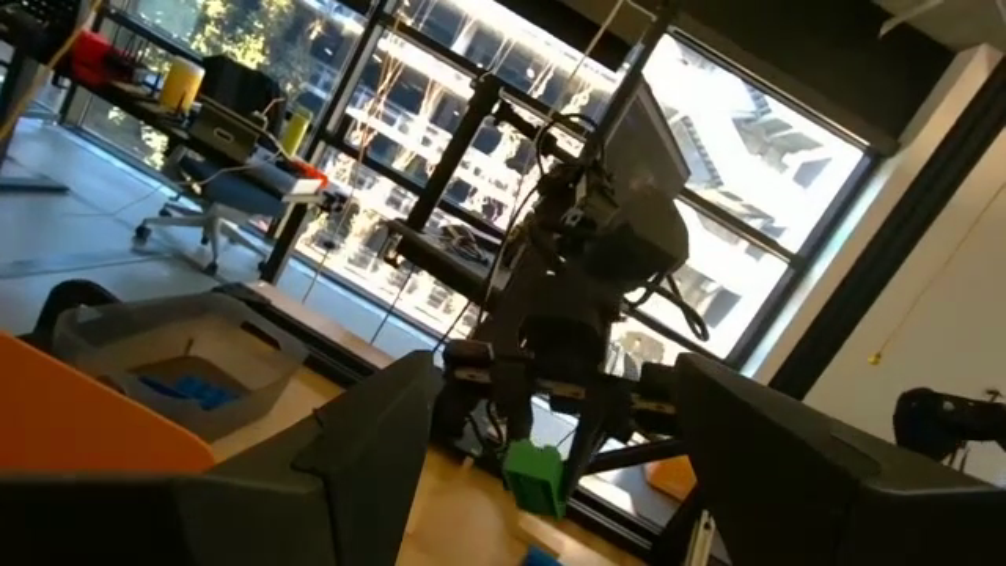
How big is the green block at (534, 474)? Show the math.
Actual size ≈ 4.9 cm
Edges: (534, 447), (534, 513)
Apparent size = 513 − 447 = 66 px
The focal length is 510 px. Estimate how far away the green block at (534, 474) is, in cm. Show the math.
Distance from the camera = focal length × actual size ÷ apparent size = 510 × 4.9 ÷ 66 = 37.9 cm
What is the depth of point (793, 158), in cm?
339.7
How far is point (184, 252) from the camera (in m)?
2.812
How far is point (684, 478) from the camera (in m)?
2.961
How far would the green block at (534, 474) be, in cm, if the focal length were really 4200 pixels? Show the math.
Distance from the camera = focal length × actual size ÷ apparent size = 4200 × 4.9 ÷ 66 = 311.8 cm
